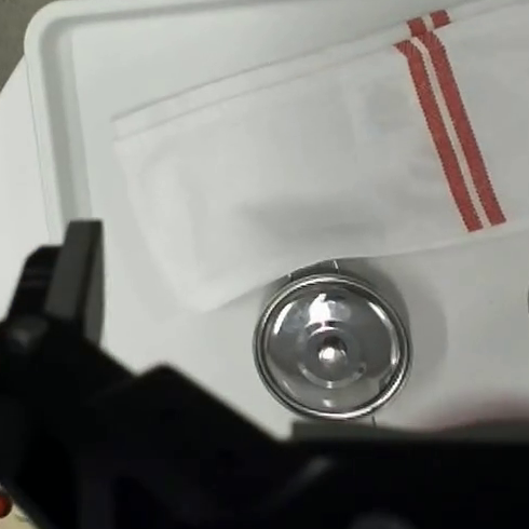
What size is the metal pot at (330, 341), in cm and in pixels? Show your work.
Physical size ≈ 9.4 cm
Edge pixels: (274, 297), (387, 400)
Size in the image = √((387 - 274)² + (400 - 297)²) = 153 px
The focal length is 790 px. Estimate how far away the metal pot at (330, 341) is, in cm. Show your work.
Depth = focal length · physical size / size in the image = 790 · 9.4 / 153 = 48.5 cm
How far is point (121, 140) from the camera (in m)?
0.55
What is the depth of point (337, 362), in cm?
50.4
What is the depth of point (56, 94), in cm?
53.8
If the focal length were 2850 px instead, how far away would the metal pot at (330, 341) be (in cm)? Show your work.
Depth = focal length · physical size / size in the image = 2850 · 9.4 / 153 = 175.1 cm
